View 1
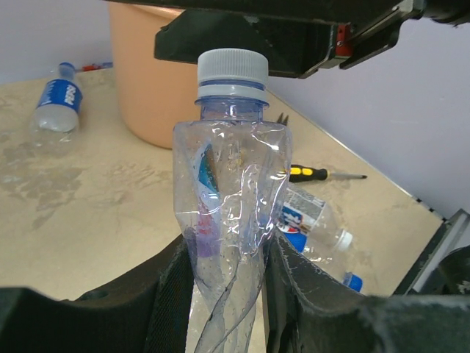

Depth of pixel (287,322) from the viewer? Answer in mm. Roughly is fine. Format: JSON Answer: {"value_mm": 73}
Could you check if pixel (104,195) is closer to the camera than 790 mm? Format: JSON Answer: {"value": true}
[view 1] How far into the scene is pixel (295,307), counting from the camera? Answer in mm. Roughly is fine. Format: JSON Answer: {"value_mm": 64}
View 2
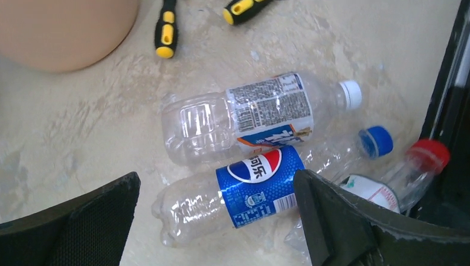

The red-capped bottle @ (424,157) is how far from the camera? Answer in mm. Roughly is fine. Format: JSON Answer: {"value_mm": 247}
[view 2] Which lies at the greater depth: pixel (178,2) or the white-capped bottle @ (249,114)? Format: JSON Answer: {"value": "pixel (178,2)"}
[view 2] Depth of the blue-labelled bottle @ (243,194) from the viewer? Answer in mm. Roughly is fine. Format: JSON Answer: {"value_mm": 226}
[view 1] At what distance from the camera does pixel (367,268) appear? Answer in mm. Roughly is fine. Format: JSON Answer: {"value_mm": 471}
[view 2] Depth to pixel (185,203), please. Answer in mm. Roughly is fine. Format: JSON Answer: {"value_mm": 239}
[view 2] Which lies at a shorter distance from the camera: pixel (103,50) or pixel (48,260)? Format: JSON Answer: {"value": "pixel (48,260)"}
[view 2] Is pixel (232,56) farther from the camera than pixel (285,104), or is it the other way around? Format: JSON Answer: {"value": "pixel (232,56)"}
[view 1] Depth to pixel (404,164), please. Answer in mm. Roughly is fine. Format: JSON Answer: {"value_mm": 666}
